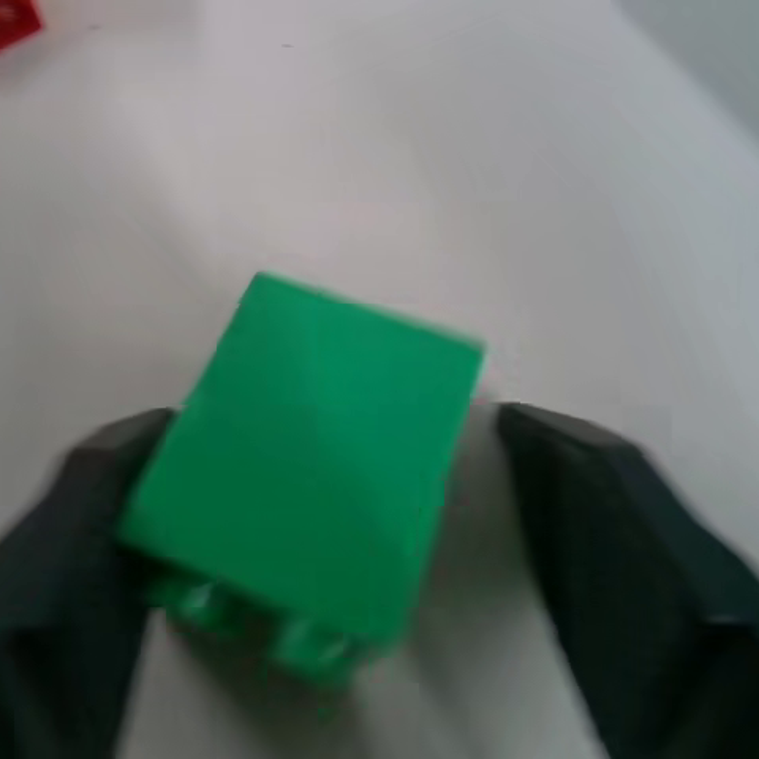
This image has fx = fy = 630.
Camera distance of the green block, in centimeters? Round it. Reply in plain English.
Around 8 centimetres.
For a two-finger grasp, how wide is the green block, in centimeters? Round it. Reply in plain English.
Just about 4 centimetres.
